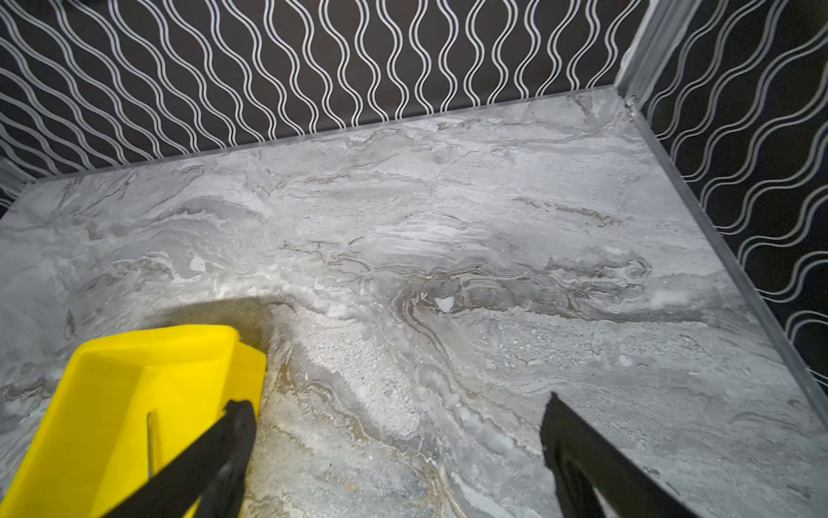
Compared with the jaws, the yellow bin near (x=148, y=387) is off to the left.
